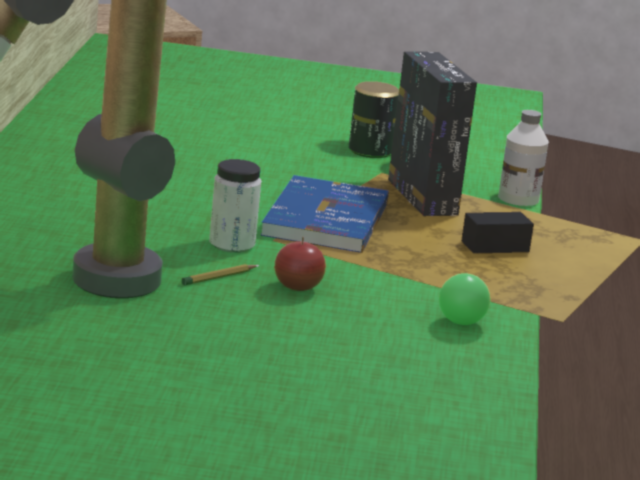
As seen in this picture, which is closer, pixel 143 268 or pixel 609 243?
pixel 143 268

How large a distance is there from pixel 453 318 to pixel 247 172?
0.358m

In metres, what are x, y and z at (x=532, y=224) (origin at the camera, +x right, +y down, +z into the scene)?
(0.306, -0.022, 2.610)

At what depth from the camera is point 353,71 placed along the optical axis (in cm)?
341.6

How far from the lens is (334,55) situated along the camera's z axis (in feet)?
20.291

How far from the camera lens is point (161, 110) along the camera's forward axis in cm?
307.3

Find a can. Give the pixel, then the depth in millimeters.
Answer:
(373,119), 2925 millimeters

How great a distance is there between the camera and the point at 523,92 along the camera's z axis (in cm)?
340.1

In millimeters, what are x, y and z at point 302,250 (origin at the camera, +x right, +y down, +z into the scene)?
(-23, 14, 2382)

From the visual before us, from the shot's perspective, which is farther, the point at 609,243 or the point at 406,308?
the point at 609,243

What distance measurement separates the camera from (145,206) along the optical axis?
232.6cm

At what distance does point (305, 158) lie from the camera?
2917mm

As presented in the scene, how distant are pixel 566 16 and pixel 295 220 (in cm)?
346.1

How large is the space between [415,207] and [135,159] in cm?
61.7

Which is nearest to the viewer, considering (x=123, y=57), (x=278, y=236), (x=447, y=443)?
(x=447, y=443)

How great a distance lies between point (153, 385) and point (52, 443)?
187 millimetres

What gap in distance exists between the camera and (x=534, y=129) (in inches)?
109.65

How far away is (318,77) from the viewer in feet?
11.005
